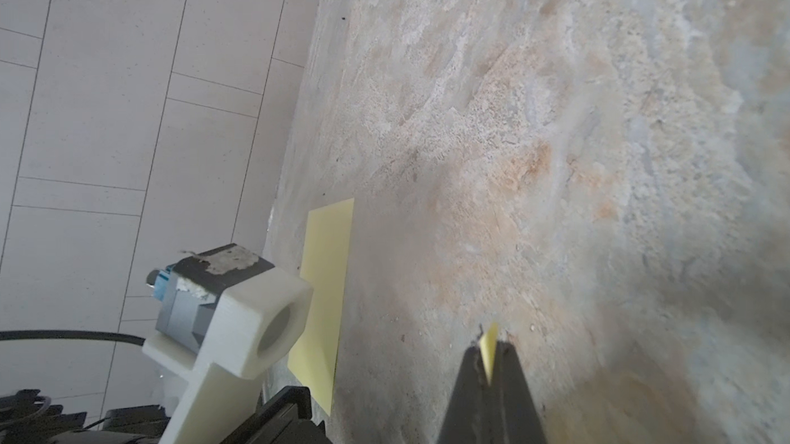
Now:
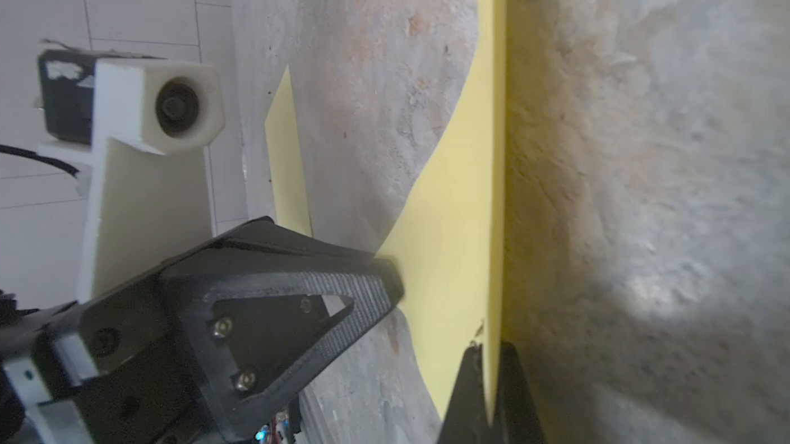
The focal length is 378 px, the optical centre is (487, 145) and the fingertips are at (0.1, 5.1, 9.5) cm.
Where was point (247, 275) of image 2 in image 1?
out of view
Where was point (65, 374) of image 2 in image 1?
out of view
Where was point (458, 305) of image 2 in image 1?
out of view
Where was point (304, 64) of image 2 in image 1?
[372, 220]
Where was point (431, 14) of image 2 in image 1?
[533, 360]
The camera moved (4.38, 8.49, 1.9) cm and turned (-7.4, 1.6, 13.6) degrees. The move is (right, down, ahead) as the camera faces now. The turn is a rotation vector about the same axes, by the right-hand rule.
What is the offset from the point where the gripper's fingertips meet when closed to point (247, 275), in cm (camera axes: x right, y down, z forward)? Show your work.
In image 1: out of view, so can't triangulate
Depth by eye ≈ 13.6 cm
Right of the camera ≈ -8.6 cm
Down from the camera ≈ 4.3 cm
Offset = (right, down, depth) - fingertips = (-8.6, 4.3, 13.6) - (0.1, 5.1, 9.5) = (-8.7, -0.8, 4.1) cm
Between the fingers? no
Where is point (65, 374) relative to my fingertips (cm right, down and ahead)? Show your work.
In image 1: out of view, so can't triangulate
Depth by eye ≈ 11.7 cm
Right of the camera ≈ -13.2 cm
Down from the camera ≈ 6.6 cm
Offset = (right, down, depth) - fingertips = (-13.2, 6.6, 11.7) - (0.1, 5.1, 9.5) = (-13.3, 1.5, 2.2) cm
Between the fingers? no
